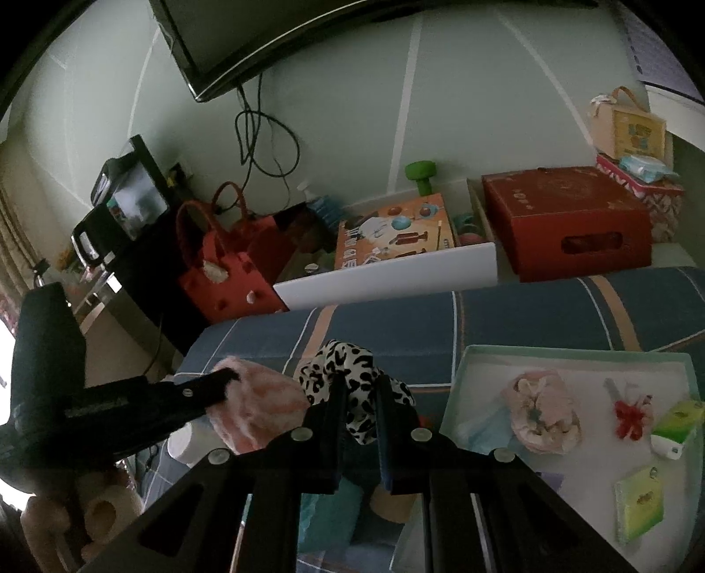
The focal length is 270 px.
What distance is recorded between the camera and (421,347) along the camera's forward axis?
313 mm

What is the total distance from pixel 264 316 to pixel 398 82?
573 millimetres

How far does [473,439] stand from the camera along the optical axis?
0.19m

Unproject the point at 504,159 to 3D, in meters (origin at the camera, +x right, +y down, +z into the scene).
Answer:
(0.339, -0.345, 0.484)

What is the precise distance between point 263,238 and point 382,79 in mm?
435

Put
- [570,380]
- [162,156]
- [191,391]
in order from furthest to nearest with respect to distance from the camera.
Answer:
[162,156] → [570,380] → [191,391]

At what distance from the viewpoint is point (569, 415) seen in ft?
0.48

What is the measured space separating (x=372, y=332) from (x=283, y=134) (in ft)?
1.77

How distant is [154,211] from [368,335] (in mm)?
760

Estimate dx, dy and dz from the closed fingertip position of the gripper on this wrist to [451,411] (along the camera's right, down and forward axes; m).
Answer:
(0.085, 0.056, 0.094)

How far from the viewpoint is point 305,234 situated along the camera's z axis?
62.4 centimetres

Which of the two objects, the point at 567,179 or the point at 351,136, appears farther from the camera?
the point at 351,136

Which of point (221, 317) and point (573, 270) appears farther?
point (221, 317)

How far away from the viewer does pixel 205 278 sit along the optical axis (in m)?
0.55

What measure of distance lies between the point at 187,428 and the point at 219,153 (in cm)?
70.9

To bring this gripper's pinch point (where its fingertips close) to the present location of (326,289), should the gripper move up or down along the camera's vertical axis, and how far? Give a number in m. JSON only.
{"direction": "up", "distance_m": 0.072}

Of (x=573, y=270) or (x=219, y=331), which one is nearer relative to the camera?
(x=573, y=270)

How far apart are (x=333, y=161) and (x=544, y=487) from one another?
2.259ft

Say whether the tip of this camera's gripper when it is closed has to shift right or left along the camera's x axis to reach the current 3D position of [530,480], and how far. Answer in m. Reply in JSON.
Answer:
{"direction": "right", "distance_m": 0.045}

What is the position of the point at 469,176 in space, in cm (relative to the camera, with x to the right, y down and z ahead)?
(26.4, -31.2, 54.0)

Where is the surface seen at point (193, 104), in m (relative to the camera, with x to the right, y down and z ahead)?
(-0.454, -0.574, 0.490)

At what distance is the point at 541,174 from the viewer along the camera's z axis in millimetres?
434

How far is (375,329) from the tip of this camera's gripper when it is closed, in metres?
0.24

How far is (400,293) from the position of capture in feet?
1.40

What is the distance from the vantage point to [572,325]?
0.24m

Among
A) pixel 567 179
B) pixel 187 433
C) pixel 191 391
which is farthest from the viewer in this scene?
pixel 567 179

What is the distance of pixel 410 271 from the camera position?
0.40 m
